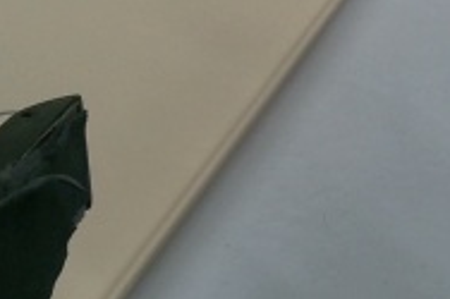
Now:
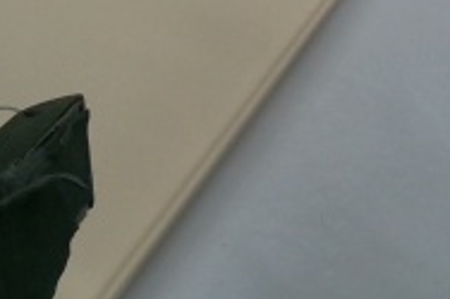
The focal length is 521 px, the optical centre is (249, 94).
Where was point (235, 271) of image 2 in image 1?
[239, 271]
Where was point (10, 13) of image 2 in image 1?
[18, 19]
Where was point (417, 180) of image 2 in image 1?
[419, 182]
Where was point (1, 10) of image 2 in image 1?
[9, 17]
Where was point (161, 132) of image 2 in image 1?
[166, 135]
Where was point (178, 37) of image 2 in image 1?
[182, 41]
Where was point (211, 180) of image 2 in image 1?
[215, 182]
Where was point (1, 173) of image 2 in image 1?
on the gripper
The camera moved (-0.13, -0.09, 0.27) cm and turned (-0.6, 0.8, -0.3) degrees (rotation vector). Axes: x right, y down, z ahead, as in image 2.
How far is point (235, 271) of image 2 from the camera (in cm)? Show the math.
In image 1: (239, 271)
Lens distortion: small
Without the rotation = (239, 271) rotated by (0.6, -0.8, 0.3) degrees = (231, 265)
Shift in y = 265 - 271 = -6 px, too small to triangulate
Depth by eye ≈ 15.7 cm
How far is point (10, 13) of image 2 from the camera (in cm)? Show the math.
In image 1: (18, 19)
Lens distortion: small
Without the rotation = (18, 19) rotated by (0.6, -0.8, 0.3) degrees = (9, 12)
Shift in x = 9 - 10 = -1 px, too small to triangulate
Depth by eye ≈ 21.2 cm
